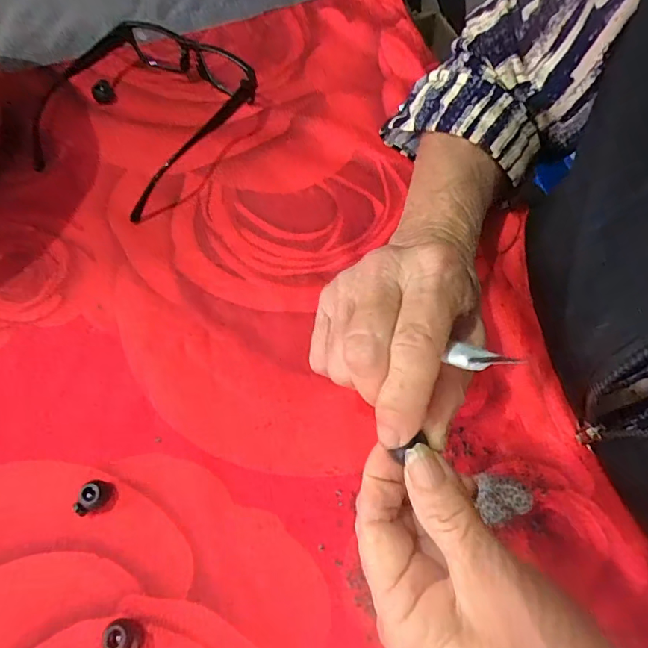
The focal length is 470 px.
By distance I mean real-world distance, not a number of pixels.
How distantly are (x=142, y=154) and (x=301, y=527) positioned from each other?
0.960ft

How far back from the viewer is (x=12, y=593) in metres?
0.244

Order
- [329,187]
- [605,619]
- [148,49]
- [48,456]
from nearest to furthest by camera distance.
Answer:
[605,619], [48,456], [329,187], [148,49]

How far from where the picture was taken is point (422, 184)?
0.285 metres

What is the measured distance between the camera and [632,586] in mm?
232

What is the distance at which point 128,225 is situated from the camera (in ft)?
1.107

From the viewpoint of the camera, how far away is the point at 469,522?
173mm

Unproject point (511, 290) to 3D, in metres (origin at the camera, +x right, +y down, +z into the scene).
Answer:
(0.118, -0.021, 0.293)

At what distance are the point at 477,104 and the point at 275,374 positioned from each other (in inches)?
8.15

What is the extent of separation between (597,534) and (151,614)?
23.4cm

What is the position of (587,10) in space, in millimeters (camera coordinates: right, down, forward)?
(128, -153, 228)

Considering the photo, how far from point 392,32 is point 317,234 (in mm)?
205

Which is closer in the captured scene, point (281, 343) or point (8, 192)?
point (281, 343)

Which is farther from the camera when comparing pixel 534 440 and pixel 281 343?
pixel 281 343

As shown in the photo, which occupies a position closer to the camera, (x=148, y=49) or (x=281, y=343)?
(x=281, y=343)

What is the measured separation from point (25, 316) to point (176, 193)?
0.132 metres

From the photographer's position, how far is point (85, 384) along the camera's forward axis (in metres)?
0.290

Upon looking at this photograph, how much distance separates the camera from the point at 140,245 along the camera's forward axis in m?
0.330

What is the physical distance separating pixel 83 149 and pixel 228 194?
128 mm

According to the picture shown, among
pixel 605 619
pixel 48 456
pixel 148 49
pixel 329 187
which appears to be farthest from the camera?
pixel 148 49

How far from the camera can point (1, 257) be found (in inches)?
12.94

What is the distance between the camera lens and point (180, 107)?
0.385 metres

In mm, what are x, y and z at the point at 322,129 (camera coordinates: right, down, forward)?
(-1, -150, 361)
